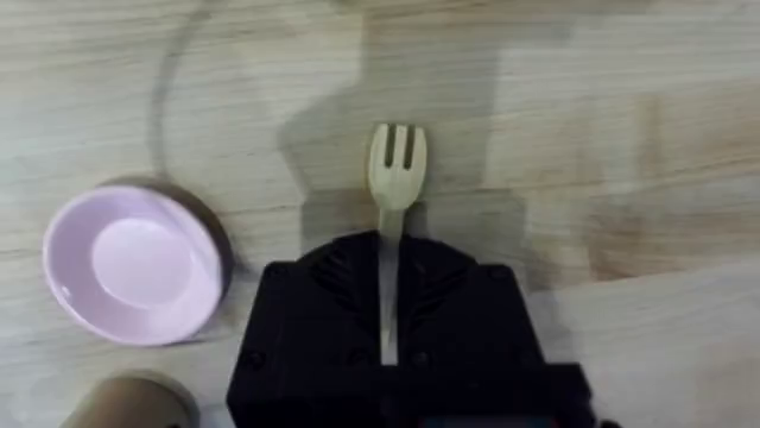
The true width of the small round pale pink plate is 8 centimeters.
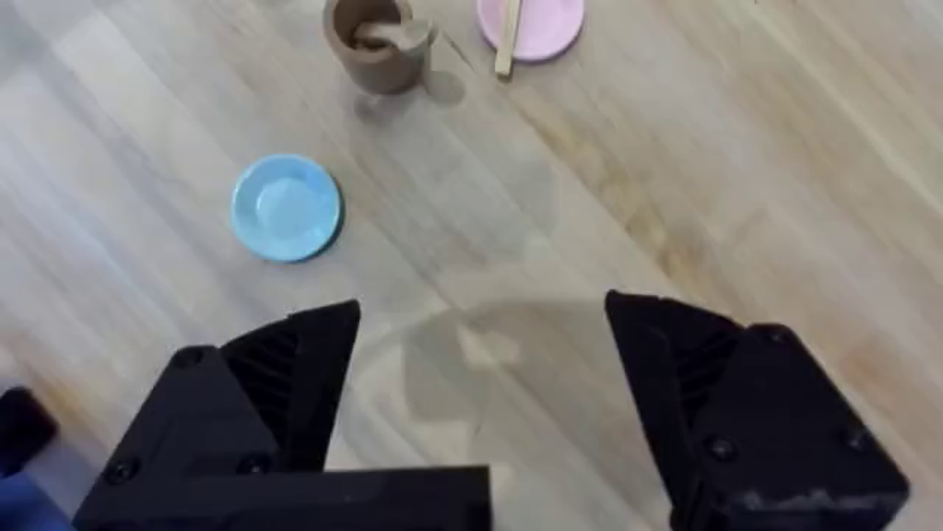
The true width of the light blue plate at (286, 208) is 8 centimeters.
